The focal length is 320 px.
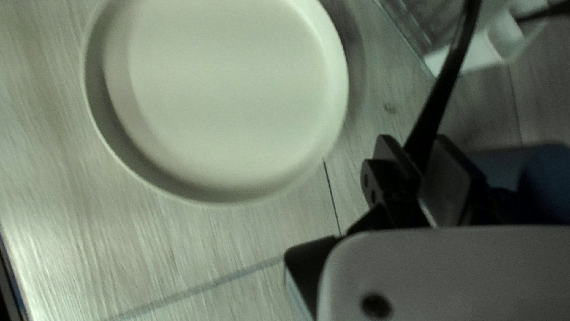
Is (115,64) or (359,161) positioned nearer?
(115,64)

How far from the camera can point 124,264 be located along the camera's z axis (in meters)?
0.301

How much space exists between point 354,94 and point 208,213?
0.211 metres

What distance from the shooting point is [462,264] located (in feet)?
0.244

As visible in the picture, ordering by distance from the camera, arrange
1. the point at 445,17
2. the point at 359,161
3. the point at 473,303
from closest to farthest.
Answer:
the point at 473,303 → the point at 359,161 → the point at 445,17

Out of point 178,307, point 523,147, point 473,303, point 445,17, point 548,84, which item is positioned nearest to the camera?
point 473,303

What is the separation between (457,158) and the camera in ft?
0.443

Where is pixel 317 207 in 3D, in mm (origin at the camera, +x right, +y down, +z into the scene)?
(40, 55, 362)

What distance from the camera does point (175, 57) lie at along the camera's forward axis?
1.020ft

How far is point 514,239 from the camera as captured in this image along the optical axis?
0.081 metres

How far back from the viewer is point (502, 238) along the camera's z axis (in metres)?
0.081

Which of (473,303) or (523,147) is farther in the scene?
(523,147)

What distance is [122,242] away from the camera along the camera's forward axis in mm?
300

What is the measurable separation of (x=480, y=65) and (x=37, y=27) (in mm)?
430

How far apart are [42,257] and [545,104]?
65.3 centimetres

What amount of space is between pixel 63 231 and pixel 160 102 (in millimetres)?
143

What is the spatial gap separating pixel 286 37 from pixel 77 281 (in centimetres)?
31.1

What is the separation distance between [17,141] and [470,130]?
50.4cm

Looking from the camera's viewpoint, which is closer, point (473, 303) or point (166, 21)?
point (473, 303)

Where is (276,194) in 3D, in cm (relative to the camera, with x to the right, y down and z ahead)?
(-0.5, 3.7, 32.9)

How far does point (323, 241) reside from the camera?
4.38 inches

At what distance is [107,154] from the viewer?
0.968 feet

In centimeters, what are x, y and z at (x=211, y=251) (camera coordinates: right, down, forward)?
(-7.1, 9.5, 32.6)
